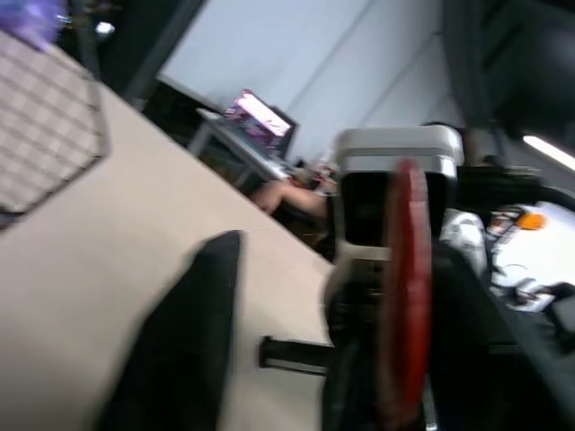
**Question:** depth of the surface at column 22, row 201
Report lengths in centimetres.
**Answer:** 23.3 centimetres

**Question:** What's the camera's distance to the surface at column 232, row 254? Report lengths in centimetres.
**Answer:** 8.6 centimetres

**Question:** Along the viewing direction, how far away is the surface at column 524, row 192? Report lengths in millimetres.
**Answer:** 124 millimetres

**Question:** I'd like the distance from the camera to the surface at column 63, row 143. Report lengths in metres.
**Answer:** 0.342 metres

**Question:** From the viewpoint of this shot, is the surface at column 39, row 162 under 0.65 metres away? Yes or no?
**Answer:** yes

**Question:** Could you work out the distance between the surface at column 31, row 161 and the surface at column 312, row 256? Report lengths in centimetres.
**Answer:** 41.1 centimetres

